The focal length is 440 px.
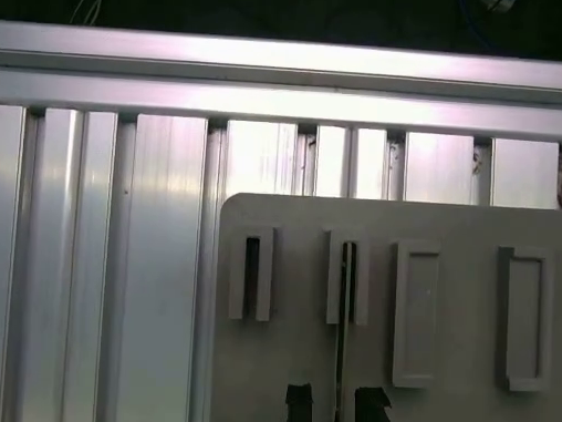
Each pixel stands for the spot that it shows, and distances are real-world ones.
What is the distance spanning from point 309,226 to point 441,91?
0.088 metres

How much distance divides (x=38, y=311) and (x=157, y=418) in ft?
0.228

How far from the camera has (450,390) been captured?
0.582ft

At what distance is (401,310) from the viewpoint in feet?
0.563

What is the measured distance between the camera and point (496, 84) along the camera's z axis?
197 mm

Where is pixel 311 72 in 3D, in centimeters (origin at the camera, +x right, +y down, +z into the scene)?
(1.4, -6.2, 19.9)

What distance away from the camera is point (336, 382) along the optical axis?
17.6 cm

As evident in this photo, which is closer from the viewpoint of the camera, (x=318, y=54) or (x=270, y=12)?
(x=318, y=54)

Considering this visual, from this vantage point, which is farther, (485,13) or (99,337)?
(485,13)

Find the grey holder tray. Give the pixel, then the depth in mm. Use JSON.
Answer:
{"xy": [461, 222], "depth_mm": 184}

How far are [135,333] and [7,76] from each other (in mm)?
127

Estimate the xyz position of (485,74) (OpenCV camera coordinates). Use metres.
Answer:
(0.093, -0.062, 0.197)

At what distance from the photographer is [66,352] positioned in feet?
0.626

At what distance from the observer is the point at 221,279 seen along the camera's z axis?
0.186 meters

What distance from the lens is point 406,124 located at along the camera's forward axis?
19.7 cm

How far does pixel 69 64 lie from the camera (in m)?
0.202

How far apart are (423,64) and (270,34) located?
0.936m
